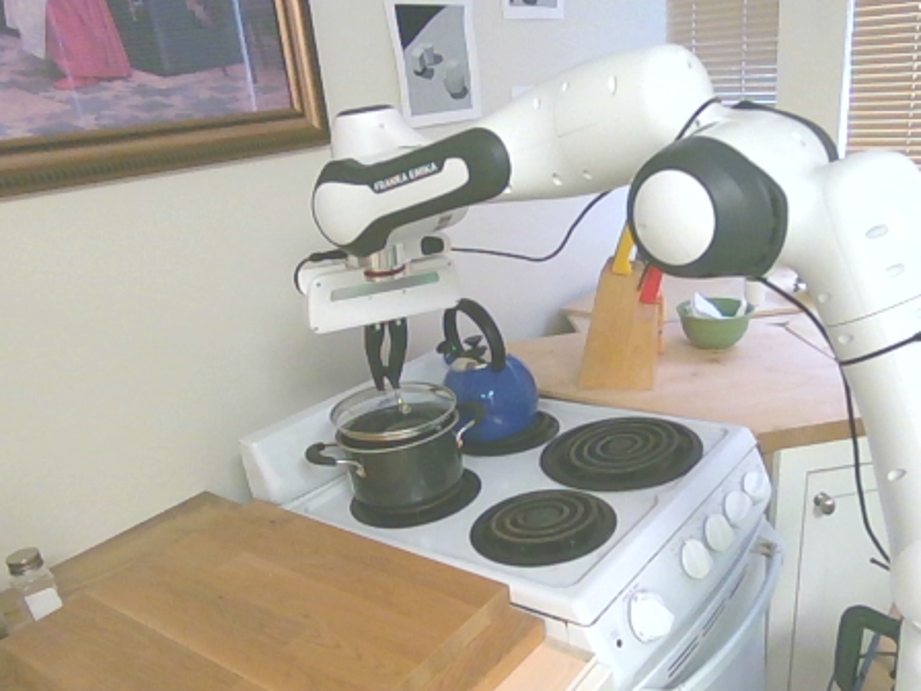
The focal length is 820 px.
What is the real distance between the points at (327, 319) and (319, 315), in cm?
1.2
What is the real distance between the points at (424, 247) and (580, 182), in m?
0.325
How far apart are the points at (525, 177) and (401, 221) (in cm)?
13.7
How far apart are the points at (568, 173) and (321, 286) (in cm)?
38.4
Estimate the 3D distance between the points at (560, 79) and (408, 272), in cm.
37.5
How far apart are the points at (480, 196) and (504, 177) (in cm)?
3.0
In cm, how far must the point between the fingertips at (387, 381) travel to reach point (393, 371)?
2.2
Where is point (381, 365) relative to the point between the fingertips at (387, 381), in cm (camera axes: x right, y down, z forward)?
-0.3, -2.0, -2.8
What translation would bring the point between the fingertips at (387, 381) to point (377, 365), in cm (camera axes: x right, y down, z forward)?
-0.8, -2.0, -3.1
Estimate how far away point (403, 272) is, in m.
1.012
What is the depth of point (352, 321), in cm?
100.9
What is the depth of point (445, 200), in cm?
75.0
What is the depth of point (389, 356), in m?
1.064
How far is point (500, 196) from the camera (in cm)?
74.0
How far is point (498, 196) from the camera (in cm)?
74.0
